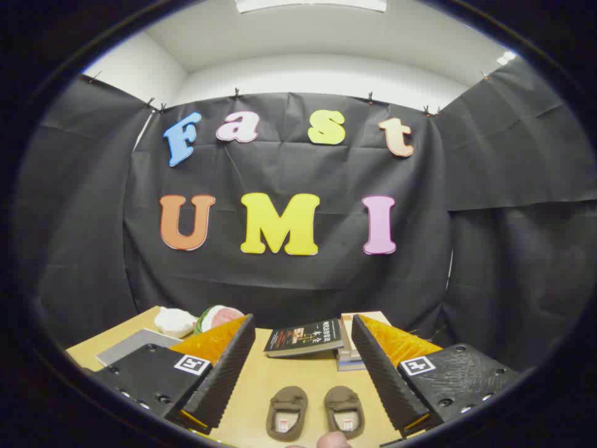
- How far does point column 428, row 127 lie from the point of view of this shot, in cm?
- 88.1 cm
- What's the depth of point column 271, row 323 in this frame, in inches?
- 33.1 in
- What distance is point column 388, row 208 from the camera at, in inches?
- 34.6 in
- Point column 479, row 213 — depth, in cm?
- 63.5 cm
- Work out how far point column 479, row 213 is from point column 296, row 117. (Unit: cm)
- 107.0 cm
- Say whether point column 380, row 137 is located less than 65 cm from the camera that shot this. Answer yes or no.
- no
